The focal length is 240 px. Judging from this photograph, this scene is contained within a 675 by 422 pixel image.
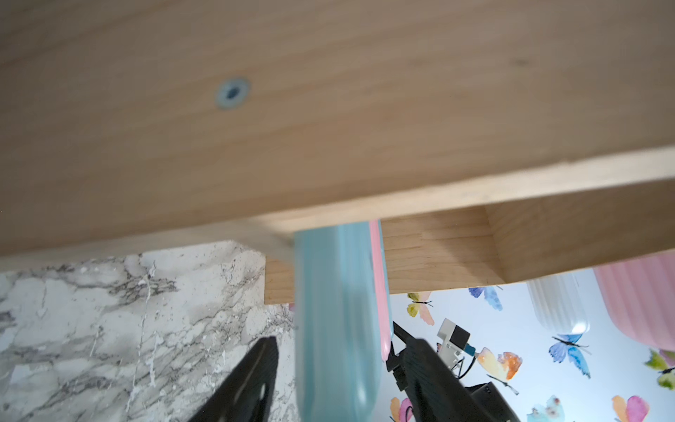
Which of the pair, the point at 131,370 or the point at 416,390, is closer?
the point at 416,390

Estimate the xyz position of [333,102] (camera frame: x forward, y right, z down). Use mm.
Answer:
(59, -2, -26)

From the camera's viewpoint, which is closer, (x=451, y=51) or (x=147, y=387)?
(x=451, y=51)

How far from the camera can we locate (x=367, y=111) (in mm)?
56

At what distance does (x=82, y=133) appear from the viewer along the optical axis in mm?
76

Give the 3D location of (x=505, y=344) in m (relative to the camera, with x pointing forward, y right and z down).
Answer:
(0.685, 0.478, 0.351)

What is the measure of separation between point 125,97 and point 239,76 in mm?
42

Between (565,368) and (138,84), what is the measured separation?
97.5 cm

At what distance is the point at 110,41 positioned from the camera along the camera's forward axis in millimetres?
89

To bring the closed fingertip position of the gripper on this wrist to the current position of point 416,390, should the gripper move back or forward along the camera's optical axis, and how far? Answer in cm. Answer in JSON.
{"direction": "back", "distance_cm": 2.2}

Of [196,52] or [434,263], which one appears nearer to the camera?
[196,52]

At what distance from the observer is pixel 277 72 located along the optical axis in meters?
0.066

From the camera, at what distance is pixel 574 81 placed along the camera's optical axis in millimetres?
48

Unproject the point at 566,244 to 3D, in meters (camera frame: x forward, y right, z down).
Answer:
(0.233, 0.223, 0.027)

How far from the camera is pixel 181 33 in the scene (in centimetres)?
8.1

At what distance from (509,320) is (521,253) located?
1.718 ft

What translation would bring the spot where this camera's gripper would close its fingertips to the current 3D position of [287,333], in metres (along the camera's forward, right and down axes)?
(0.444, -0.122, 0.201)

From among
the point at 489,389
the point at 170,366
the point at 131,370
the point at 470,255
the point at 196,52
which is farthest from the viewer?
the point at 470,255

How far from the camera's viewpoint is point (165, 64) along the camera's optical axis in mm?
78

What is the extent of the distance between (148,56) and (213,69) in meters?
0.030

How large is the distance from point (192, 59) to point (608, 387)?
1019 millimetres

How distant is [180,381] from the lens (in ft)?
0.868

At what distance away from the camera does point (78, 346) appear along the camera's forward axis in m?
0.184

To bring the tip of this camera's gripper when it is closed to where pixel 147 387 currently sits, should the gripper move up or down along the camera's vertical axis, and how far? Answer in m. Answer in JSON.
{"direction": "down", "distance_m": 0.106}

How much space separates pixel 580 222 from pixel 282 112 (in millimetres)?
279

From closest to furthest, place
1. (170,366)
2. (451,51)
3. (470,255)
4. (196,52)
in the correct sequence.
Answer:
(451,51)
(196,52)
(170,366)
(470,255)

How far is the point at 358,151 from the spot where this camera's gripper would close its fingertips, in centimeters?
7.7
